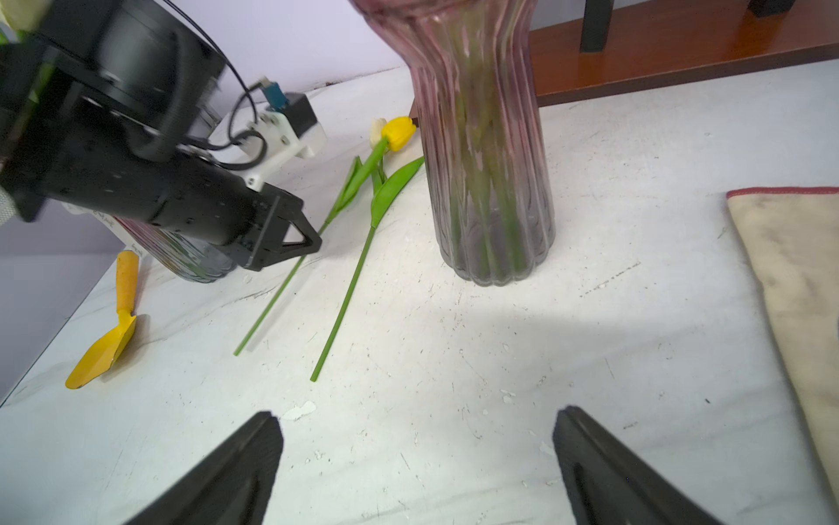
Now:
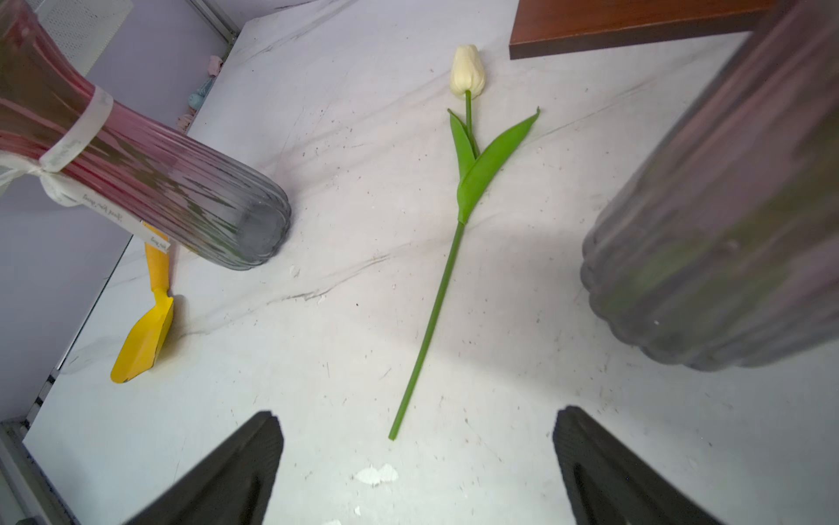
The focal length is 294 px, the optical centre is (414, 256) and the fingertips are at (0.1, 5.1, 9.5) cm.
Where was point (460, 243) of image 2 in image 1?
[372, 240]
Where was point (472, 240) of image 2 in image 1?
[380, 238]
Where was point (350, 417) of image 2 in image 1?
[282, 374]
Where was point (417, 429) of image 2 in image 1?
[333, 370]
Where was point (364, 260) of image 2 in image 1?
[303, 263]
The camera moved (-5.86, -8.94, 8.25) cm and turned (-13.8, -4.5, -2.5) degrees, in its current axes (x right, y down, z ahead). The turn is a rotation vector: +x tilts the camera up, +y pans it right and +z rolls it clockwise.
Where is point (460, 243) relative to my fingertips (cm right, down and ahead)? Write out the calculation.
In image 1: (372, 240)
Lens distortion: small
Corrected for the turn = (372, 240) rotated by (13.8, 4.5, 2.5) degrees = (396, 166)
Disparity in y = 166 - 243 = -77 px
Pixels from centre = 166 - 256 = -90 px
Depth = (focal length * move down - pixels from centre * move ahead) / disparity = (294 * (-8.94) - (-90) * 8.25) / (-77) = (-2628.36 - (-742.5)) / (-77) = -1885.86 / (-77) = 24.5 cm
Right of the camera = (x - centre x) * depth / focal length = (460 - 414) * 24.5 / 294 = 3.8 cm
Down from the camera = (y - centre y) * depth / focal length = (243 - 256) * 24.5 / 294 = -1.1 cm
From the fingertips = (right, down, depth) - fingertips = (3.8, -1.1, 24.5) - (0.1, 5.1, 9.5) = (3.7, -6.2, 15.0) cm
Between the fingers? no
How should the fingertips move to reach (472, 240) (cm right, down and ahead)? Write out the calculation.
In image 1: (380, 238)
Lens distortion: small
Corrected for the turn = (380, 238) rotated by (13.8, 4.5, 2.5) degrees = (405, 164)
Disparity in y = 164 - 240 = -76 px
Pixels from centre = 164 - 256 = -92 px
Depth = (focal length * move down - pixels from centre * move ahead) / disparity = (294 * (-8.94) - (-92) * 8.25) / (-76) = (-2628.36 - (-759)) / (-76) = -1869.36 / (-76) = 24.6 cm
Right of the camera = (x - centre x) * depth / focal length = (472 - 414) * 24.6 / 294 = 4.9 cm
Down from the camera = (y - centre y) * depth / focal length = (240 - 256) * 24.6 / 294 = -1.3 cm
From the fingertips = (right, down, depth) - fingertips = (4.9, -1.3, 24.6) - (0.1, 5.1, 9.5) = (4.8, -6.4, 15.1) cm
Between the fingers? no
